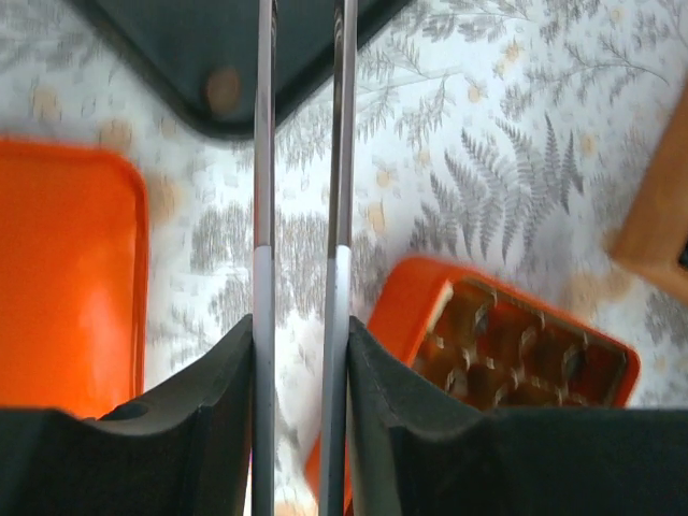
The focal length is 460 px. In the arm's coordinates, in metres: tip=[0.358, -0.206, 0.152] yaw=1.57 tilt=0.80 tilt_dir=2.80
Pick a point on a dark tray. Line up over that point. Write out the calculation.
Dark tray: at (184, 42)
Where the gripper would land: (229, 263)
Offset right in the image: about -0.024 m
Offset up in the image: about 0.127 m
Image right, in the arm's axes = (cos(yaw), sin(yaw)) = (cos(1.57), sin(1.57)) = (0.001, 1.000)
Image up, in the arm's axes = (-sin(yaw), cos(yaw)) = (-1.000, 0.001)
Move = offset right * image right + offset up * image up = -0.024 * (0.001, 1.000) + 0.127 * (-1.000, 0.001) = (-0.127, -0.024) m
Target = tip + move = (0.358, -0.206) + (-0.127, -0.024) = (0.231, -0.230) m
Length of the move = sqrt((-0.127)^2 + (-0.024)^2) = 0.129 m
Lined up to begin with (within 0.02 m)? 0.129 >= 0.02, so no
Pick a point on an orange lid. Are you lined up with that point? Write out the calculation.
Orange lid: at (0, 225)
Where the gripper would land: (229, 263)
Offset right in the image: about -0.122 m
Offset up in the image: about 0.026 m
Image right, in the arm's axes = (cos(yaw), sin(yaw)) = (cos(1.57), sin(1.57)) = (0.001, 1.000)
Image up, in the arm's axes = (-sin(yaw), cos(yaw)) = (-1.000, 0.001)
Move = offset right * image right + offset up * image up = -0.122 * (0.001, 1.000) + 0.026 * (-1.000, 0.001) = (-0.026, -0.122) m
Target = tip + move = (0.358, -0.206) + (-0.026, -0.122) = (0.332, -0.328) m
Length of the move = sqrt((-0.026)^2 + (-0.122)^2) = 0.125 m
Lined up (within 0.02 m)? 0.125 >= 0.02, so no
